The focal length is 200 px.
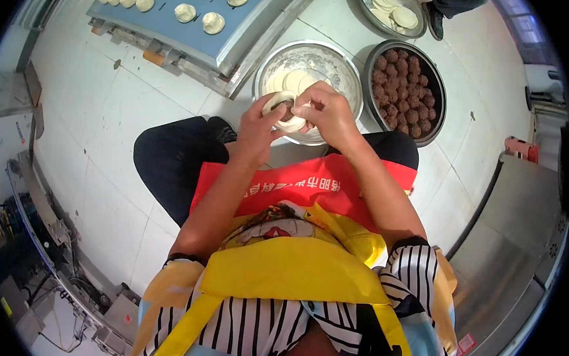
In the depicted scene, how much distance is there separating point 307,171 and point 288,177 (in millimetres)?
54

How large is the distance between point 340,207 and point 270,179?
0.561ft

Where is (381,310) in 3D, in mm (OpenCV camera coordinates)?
(116, 155, 171)

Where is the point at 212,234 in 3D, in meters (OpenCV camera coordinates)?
(-0.114, 0.090, 0.289)

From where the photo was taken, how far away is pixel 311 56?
656mm

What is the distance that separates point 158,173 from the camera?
13.60 inches

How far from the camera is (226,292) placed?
0.183m

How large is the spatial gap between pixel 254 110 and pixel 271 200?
265 millimetres

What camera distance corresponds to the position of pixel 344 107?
0.269 meters

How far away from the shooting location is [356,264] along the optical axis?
0.815ft

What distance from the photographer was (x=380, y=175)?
285 millimetres

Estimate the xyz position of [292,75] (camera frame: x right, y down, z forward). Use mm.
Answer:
(34, -379, 660)

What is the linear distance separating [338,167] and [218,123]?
514 millimetres

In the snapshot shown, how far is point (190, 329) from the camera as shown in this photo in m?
0.135

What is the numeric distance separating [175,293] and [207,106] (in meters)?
0.719

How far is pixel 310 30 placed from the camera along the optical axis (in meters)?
0.653

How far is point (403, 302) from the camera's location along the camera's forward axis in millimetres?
172

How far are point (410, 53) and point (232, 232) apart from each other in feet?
3.056
